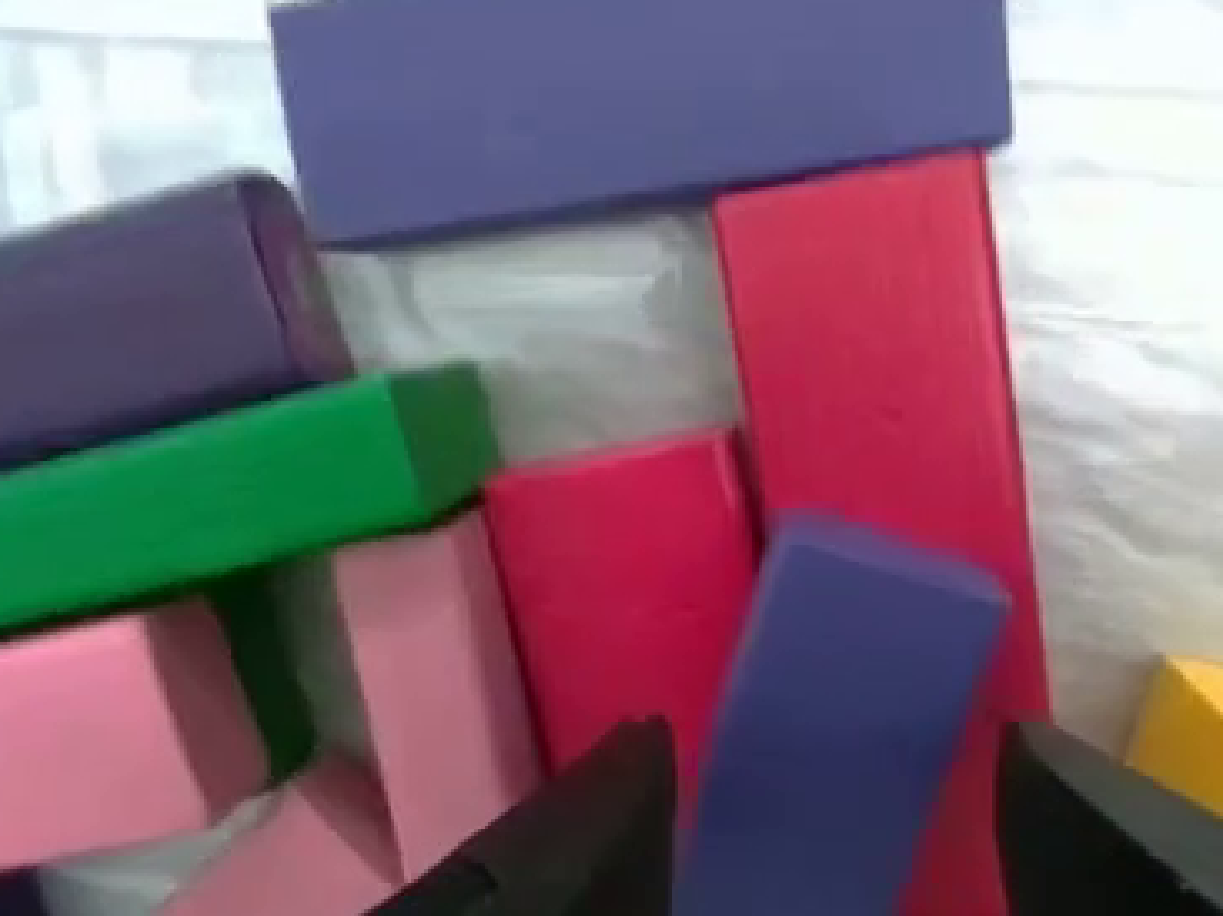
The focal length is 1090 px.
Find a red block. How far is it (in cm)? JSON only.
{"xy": [873, 409], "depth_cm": 12.0}
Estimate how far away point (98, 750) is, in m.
0.118
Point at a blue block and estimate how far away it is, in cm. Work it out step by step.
Location: (813, 824)
Edges: (695, 824), (903, 887)
Apparent size = √((903 − 695)² + (887 − 824)²) = 217 px
Physical size ≈ 2.5 cm
Depth = focal length × physical size / apparent size = 1090 × 2.5 / 217 = 12.6 cm
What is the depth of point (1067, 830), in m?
0.091
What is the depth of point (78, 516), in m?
0.113
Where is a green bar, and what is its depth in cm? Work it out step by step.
Location: (65, 546)
Edges: (60, 455), (100, 614)
Apparent size = √((100 − 60)² + (614 − 455)²) = 164 px
Physical size ≈ 1.7 cm
Depth = focal length × physical size / apparent size = 1090 × 1.7 / 164 = 11.3 cm
